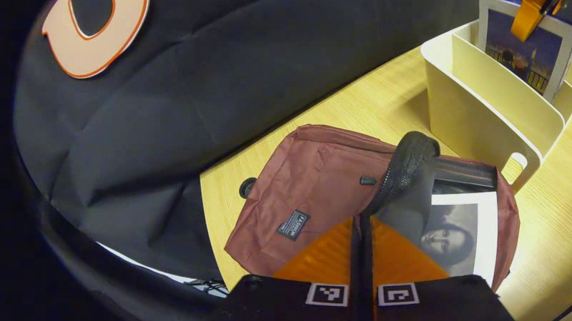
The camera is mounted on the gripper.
what's the gap in depth from the point at x=212, y=55 to the point at x=206, y=275
In mm, please.
Answer: 265 mm.
What's the distance to the point at x=281, y=137 from the camera position? In mm, please.
Answer: 539 mm.
What is the depth value of the point at x=301, y=284? In mm, please.
Answer: 76 mm.
